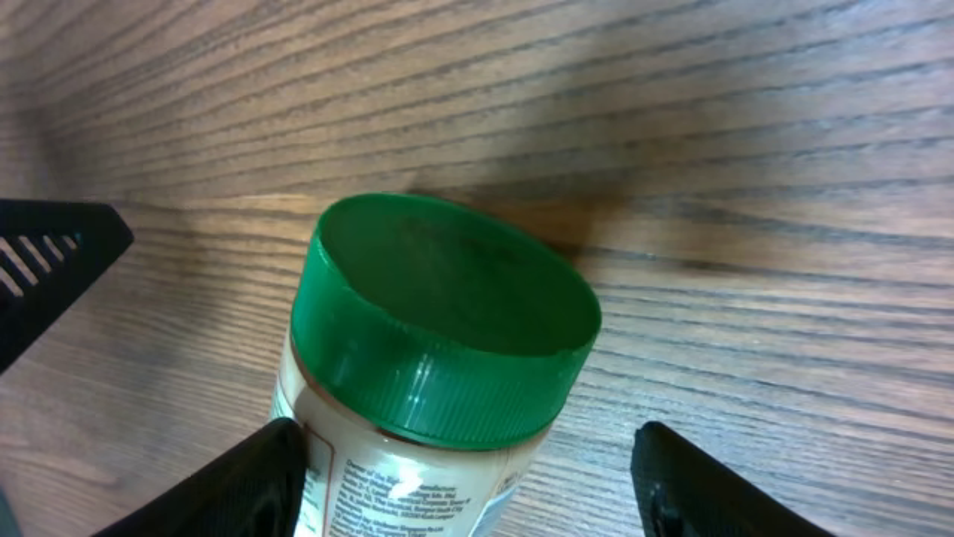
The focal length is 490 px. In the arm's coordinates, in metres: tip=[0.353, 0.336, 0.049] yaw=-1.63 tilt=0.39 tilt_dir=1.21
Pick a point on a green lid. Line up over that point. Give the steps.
Green lid: pixel (444, 313)
Spot straight below the gripper: (471, 444)
Error right in the picture ~ -0.005 m
Error up in the picture ~ 0.028 m
Picture right, in the arm's axes = (cos(yaw), sin(yaw)) = (cos(-1.63), sin(-1.63)) = (-0.059, -0.998)
Picture up, in the arm's axes = (-sin(yaw), cos(yaw)) = (0.998, -0.059)
Move = error right * picture right + error up * picture up = -0.005 * (-0.059, -0.998) + 0.028 * (0.998, -0.059) = (0.028, 0.003) m
Target = tip + move = (0.353, 0.336) + (0.028, 0.003) = (0.381, 0.339) m
Distance to move = sqrt(0.028**2 + 0.003**2) = 0.028 m
Lined up already (within 0.02 m)? 0.028 >= 0.02, so no
